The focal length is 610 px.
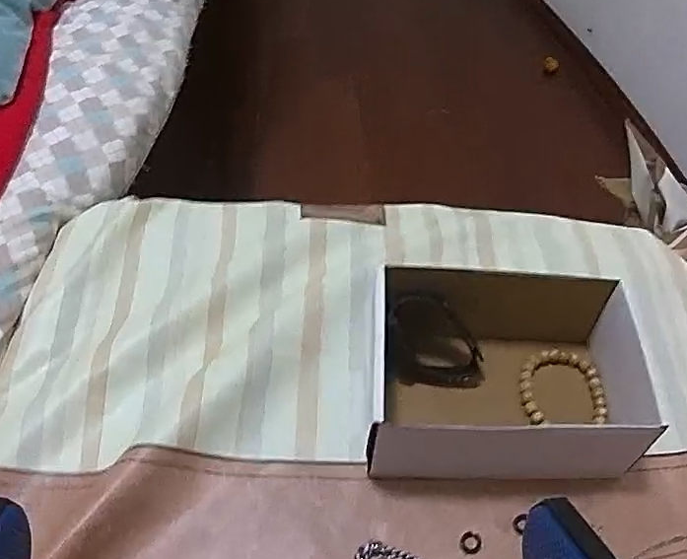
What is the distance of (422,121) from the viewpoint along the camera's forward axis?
1.48 metres

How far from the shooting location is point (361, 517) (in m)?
0.35

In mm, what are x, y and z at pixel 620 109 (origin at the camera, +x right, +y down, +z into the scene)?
(789, -483, 1538)

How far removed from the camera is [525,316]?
16.95 inches

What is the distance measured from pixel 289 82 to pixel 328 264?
1244mm

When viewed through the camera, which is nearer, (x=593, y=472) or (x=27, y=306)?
(x=593, y=472)

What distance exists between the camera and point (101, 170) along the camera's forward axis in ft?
1.95

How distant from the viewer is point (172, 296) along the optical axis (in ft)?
1.52

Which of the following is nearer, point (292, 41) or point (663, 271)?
point (663, 271)

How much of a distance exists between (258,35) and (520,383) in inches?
66.22

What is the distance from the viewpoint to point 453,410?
406mm

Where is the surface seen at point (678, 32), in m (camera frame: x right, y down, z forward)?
(0.809, -0.594, 1.195)

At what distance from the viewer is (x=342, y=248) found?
49.9 centimetres

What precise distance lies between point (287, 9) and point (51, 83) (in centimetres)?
151.7

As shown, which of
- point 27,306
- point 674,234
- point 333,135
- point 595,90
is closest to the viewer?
point 27,306

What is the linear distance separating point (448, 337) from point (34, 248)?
1.183 feet

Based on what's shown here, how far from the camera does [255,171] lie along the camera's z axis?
1.32 meters

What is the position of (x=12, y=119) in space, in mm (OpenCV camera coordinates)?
(-358, -184, 579)

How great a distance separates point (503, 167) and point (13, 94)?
3.546 ft

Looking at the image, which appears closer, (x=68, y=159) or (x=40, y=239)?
(x=40, y=239)

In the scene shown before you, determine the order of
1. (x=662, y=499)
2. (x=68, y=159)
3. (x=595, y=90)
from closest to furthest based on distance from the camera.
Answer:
(x=662, y=499) < (x=68, y=159) < (x=595, y=90)

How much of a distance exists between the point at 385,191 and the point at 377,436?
100.0 centimetres

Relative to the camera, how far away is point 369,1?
2.06m
